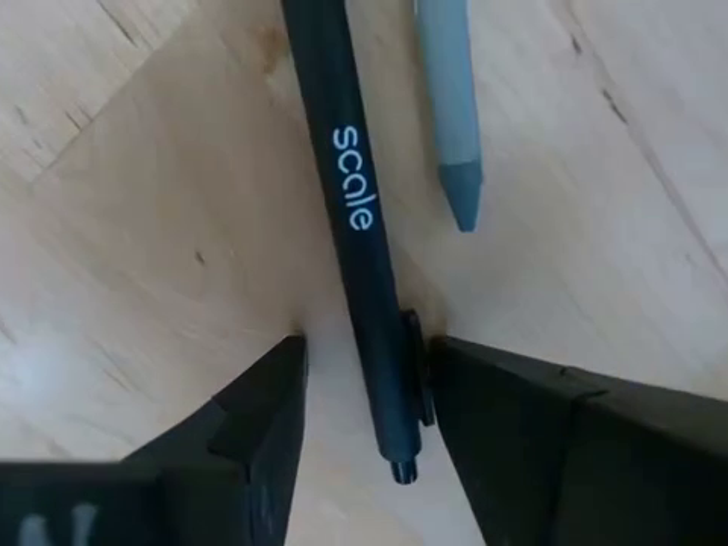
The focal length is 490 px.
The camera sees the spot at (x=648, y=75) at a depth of 89mm.
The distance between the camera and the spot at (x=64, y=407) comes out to 106mm.
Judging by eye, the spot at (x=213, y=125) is 85mm from the camera.
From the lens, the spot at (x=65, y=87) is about 80mm away.
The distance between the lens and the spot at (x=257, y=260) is 96mm.
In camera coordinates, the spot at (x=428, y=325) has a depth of 105mm.
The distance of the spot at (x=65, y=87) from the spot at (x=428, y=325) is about 82mm.
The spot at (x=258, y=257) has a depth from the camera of 96mm.
